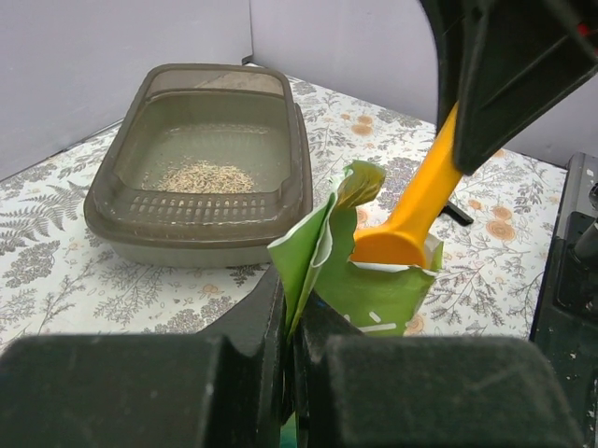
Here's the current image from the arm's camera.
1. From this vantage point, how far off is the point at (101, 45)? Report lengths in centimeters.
That's 61.2 centimeters.
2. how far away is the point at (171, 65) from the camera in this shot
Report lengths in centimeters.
56.2 centimeters.
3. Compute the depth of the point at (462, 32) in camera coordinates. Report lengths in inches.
Approximately 8.6 inches.
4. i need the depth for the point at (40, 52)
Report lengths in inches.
The depth is 21.3 inches.
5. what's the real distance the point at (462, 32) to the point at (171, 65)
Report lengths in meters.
Around 0.468 meters, point to point.
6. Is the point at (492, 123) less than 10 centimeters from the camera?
No.
